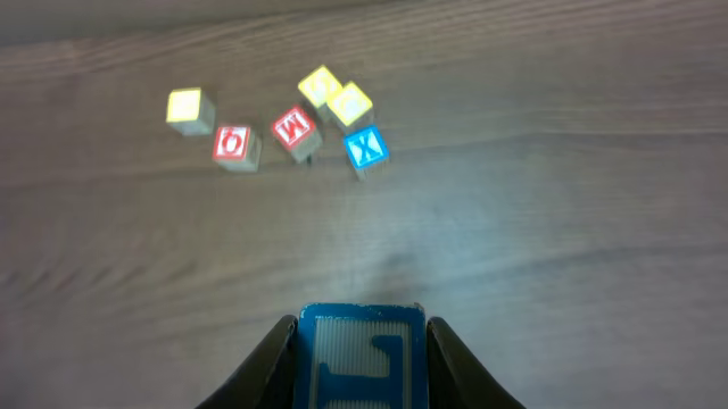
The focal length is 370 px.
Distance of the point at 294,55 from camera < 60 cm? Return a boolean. true
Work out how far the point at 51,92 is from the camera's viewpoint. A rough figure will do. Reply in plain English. The point at 51,92 appears at a camera distance of 39 cm.
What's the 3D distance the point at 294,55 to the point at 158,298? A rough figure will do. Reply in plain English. As the crow flies, the point at 294,55 to the point at 158,298 is 26 cm.
